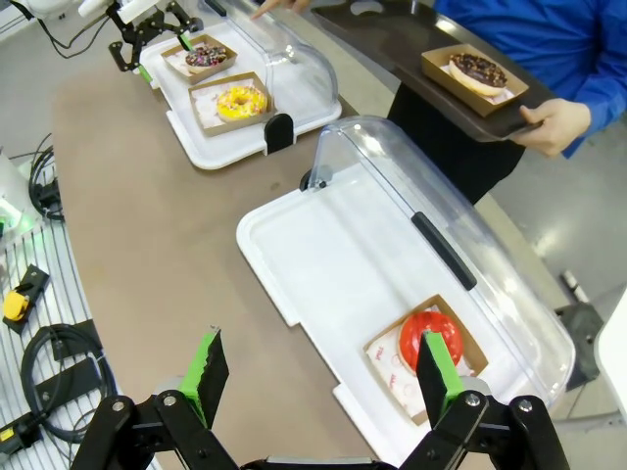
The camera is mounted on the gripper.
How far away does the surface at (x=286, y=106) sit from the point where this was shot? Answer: 0.573 meters
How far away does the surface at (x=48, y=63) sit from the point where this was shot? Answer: 1.972 meters
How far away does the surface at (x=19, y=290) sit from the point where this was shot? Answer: 0.563 meters
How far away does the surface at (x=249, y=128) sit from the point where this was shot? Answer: 0.628 meters
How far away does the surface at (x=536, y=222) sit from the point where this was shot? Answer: 1.766 meters
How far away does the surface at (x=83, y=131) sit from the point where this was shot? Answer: 0.609 meters
